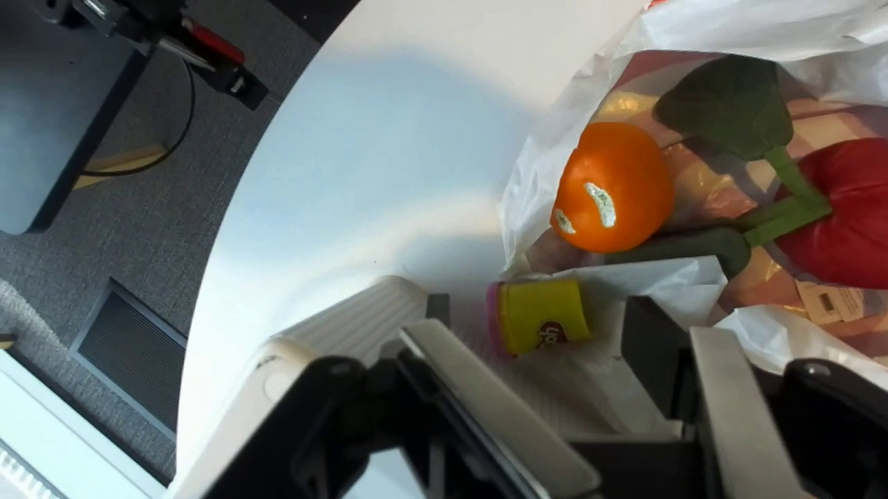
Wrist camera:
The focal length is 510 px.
Question: Across, is the yellow can bigger than 0.12m?
Answer: Nope

Question: How far does the camera sit from the yellow can? Reply in plain English.
Answer: The distance from the camera to the yellow can is 0.296m.

